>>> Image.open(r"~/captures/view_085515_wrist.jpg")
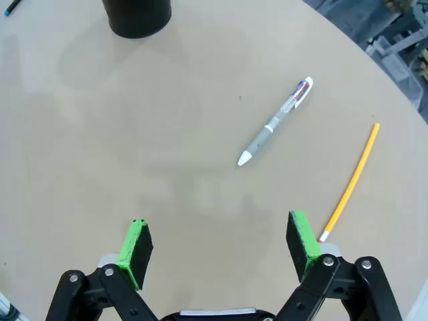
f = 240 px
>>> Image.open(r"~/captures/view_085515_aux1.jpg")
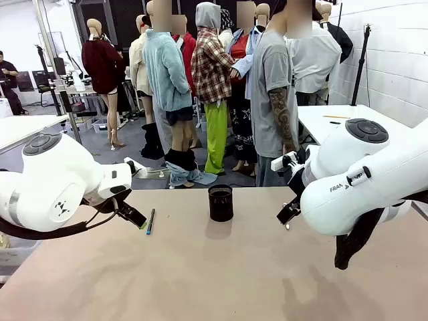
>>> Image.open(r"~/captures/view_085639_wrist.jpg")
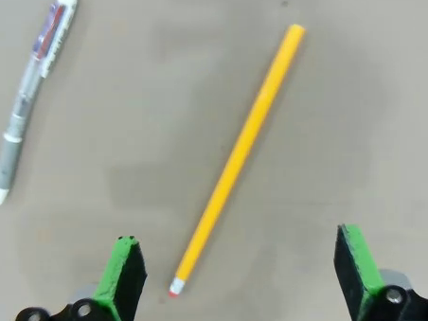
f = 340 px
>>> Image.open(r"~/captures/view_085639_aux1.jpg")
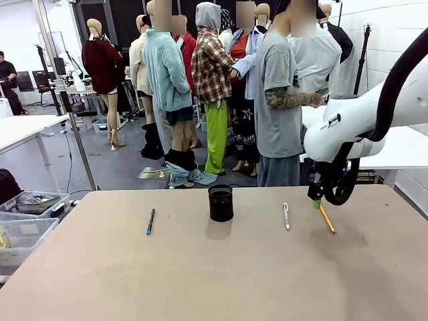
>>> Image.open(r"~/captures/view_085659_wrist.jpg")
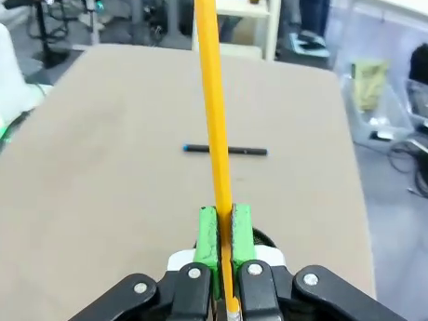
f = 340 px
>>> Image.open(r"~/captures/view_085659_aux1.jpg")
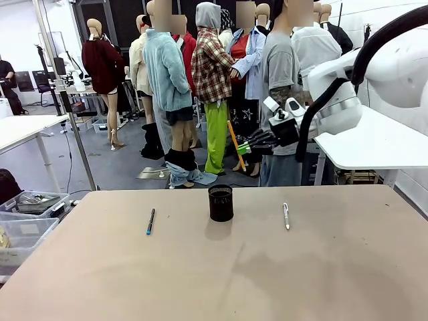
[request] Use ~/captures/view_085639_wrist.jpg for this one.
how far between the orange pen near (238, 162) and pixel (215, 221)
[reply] about 1.7 inches
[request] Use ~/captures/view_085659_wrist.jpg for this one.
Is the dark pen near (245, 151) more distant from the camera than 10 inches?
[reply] yes
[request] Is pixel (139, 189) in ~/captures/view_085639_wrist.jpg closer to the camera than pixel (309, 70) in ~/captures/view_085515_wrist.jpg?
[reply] yes
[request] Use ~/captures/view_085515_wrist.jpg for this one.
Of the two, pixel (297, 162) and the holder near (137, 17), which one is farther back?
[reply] pixel (297, 162)
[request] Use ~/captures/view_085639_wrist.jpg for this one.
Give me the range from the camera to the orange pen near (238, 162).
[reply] about 7.6 inches
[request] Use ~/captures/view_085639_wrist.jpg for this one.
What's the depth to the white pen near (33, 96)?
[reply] about 7.0 inches
